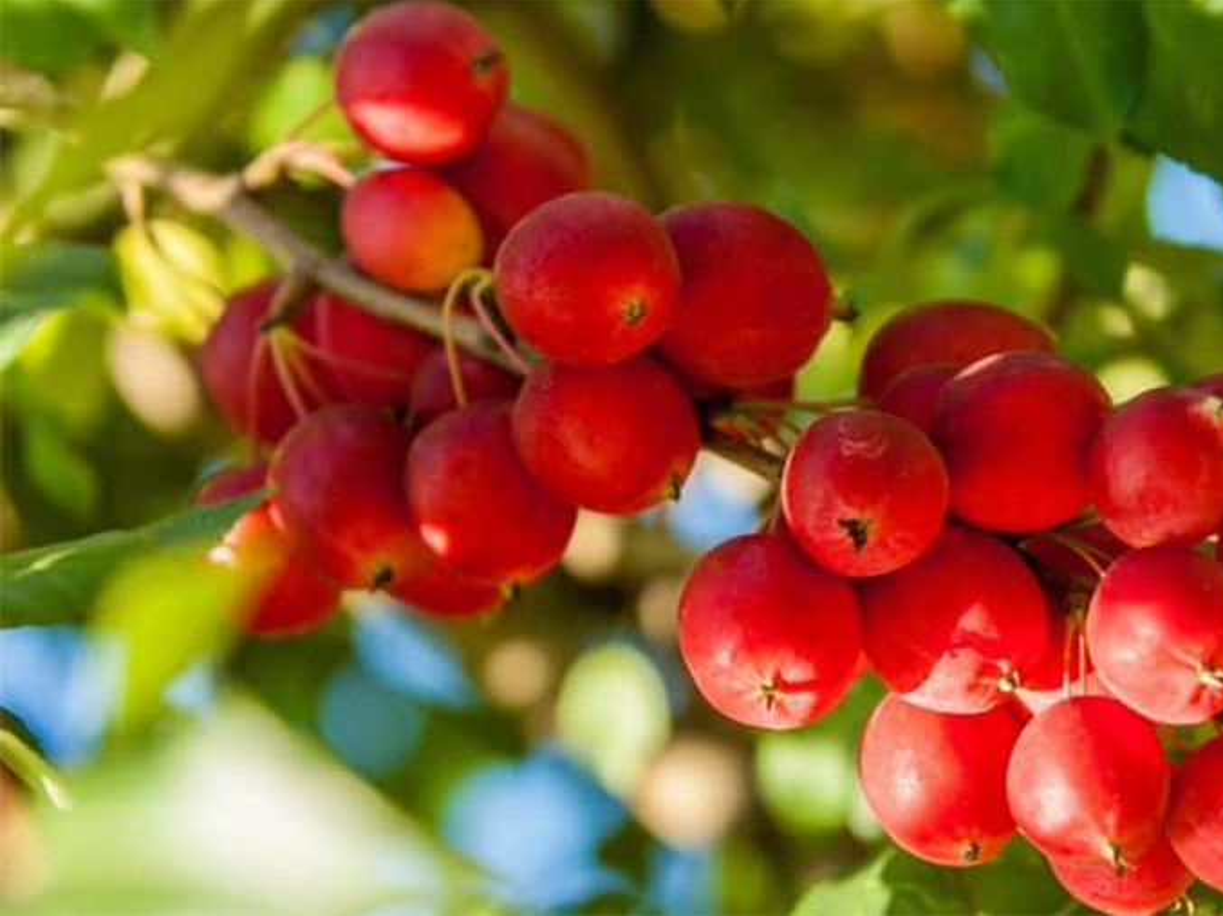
How far off is the red crabapple at (943, 340) from whoever took this picture? Roughly is fine. Don't use digits.
forty-seven centimetres
